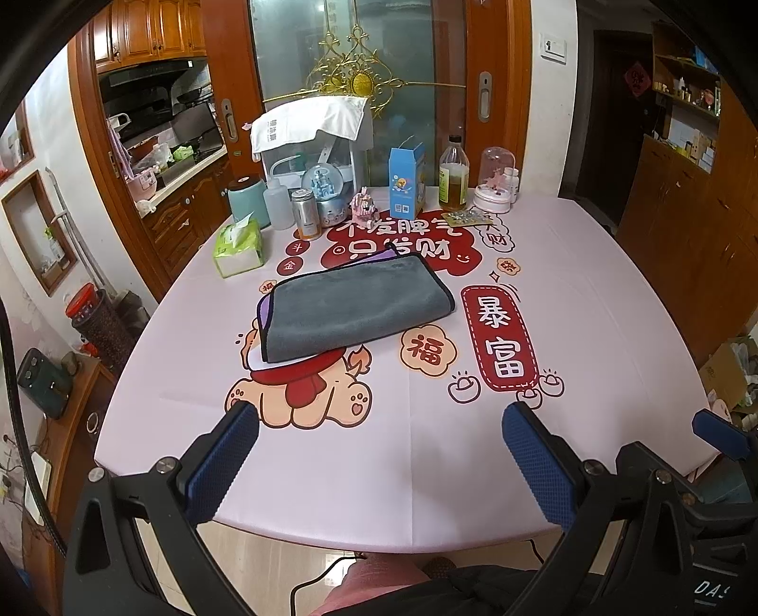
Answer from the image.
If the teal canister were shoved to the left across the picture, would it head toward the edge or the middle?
The edge
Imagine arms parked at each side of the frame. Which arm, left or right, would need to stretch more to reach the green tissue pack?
Right
